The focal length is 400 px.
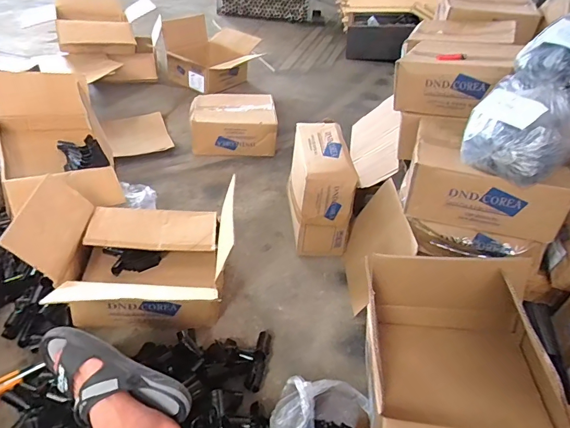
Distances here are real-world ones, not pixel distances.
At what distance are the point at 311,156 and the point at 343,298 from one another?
395mm

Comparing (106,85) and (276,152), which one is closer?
(276,152)

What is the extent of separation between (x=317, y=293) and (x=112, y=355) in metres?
0.57

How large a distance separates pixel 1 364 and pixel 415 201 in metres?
0.97

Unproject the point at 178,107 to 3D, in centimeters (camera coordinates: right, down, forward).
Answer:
(-50.8, -50.4, 192.4)

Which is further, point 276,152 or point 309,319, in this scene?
point 276,152

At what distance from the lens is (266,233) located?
4.188 feet

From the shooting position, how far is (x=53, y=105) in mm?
1318

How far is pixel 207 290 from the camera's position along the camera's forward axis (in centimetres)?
84.9

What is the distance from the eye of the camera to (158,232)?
103.8cm

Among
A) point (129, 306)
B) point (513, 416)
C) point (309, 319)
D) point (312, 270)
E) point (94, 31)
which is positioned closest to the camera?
point (513, 416)

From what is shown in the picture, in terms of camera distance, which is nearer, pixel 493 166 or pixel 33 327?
pixel 493 166

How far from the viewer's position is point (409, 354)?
0.81 m

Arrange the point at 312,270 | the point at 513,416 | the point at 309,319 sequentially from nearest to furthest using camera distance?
the point at 513,416 < the point at 309,319 < the point at 312,270

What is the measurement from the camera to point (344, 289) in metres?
1.11

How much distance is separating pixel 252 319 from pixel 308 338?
0.14 meters

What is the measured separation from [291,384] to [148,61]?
1.81m

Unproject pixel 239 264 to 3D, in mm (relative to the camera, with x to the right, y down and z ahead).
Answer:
(-129, 145, 1152)

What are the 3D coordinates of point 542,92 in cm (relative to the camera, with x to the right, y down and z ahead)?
(55.2, -26.1, 85.9)

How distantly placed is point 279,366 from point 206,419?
0.827 ft

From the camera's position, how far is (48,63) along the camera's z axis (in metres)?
1.92

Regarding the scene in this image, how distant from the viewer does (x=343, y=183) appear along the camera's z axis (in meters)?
1.06

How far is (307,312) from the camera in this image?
1027 mm
